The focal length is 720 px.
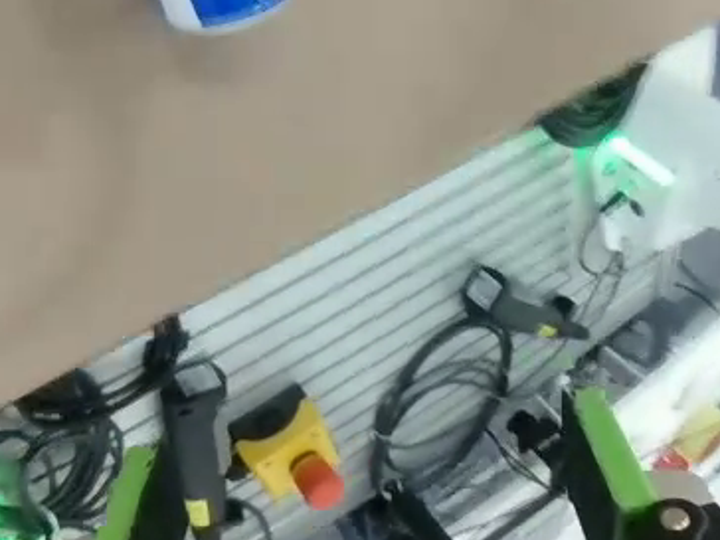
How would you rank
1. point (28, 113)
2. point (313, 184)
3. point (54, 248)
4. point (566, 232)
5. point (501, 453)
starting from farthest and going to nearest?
point (501, 453) → point (566, 232) → point (313, 184) → point (54, 248) → point (28, 113)

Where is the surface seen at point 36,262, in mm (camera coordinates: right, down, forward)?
(-148, -2, 308)

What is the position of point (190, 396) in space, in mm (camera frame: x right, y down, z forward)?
(-133, 101, 551)

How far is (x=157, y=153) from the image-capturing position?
0.314m

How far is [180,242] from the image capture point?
34.5 cm

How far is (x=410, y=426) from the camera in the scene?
807mm

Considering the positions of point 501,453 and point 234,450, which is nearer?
point 234,450

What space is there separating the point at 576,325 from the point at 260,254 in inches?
23.75

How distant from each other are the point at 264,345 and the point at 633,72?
1.438ft

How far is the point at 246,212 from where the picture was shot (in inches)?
14.08

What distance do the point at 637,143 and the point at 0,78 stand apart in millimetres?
603

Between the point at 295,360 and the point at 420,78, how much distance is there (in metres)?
0.343

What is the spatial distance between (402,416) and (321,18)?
533 mm

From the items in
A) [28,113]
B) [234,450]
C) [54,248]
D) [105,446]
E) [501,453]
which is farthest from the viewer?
[501,453]

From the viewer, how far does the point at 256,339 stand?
607 mm

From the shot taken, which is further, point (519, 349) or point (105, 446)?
point (519, 349)

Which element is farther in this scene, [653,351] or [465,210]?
[653,351]

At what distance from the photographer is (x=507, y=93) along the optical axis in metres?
0.414

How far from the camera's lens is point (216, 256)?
36.2 centimetres

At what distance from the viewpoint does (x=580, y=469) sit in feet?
0.426

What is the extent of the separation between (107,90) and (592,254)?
64.6cm

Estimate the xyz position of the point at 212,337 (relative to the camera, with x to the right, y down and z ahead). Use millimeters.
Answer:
(-120, 56, 579)

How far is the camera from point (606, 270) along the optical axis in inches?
33.20
